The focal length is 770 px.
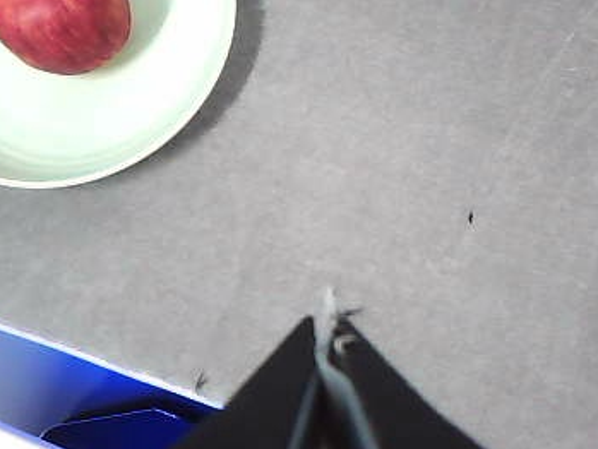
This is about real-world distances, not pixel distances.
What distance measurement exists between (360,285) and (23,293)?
0.600ft

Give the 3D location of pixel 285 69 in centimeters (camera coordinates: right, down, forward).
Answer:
(-0.8, -8.9, 44.1)

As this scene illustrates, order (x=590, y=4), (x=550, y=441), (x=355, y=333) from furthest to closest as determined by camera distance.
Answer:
1. (x=590, y=4)
2. (x=550, y=441)
3. (x=355, y=333)

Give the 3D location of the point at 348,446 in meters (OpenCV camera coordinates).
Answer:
(0.006, 0.028, 0.100)

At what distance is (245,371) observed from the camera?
0.400 m

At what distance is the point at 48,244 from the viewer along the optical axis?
1.422 ft

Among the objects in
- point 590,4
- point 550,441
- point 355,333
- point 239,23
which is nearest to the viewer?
point 355,333

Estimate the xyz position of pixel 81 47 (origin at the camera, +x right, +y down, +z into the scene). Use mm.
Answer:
(-115, -94, 410)

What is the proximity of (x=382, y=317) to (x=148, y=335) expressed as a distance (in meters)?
0.123

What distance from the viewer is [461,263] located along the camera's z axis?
39.8 centimetres

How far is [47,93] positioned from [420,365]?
0.264 meters

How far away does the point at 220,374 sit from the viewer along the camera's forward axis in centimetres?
40.1

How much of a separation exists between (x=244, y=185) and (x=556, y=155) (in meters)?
0.169

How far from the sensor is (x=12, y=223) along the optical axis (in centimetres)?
44.0

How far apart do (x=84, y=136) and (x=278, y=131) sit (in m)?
0.111

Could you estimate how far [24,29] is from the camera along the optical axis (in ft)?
1.295

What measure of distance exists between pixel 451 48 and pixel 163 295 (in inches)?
8.24

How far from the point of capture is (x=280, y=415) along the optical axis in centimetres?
9.5

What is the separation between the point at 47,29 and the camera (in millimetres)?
395

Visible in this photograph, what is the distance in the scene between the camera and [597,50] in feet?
1.363

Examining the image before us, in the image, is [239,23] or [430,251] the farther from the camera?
[239,23]

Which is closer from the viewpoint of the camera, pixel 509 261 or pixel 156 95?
pixel 509 261

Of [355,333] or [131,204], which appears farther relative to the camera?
[131,204]
